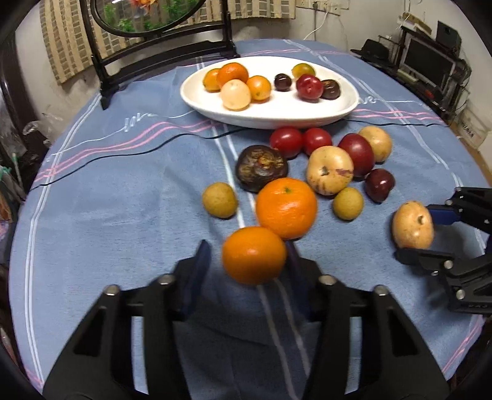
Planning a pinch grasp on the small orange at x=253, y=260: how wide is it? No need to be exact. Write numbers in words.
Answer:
Four centimetres
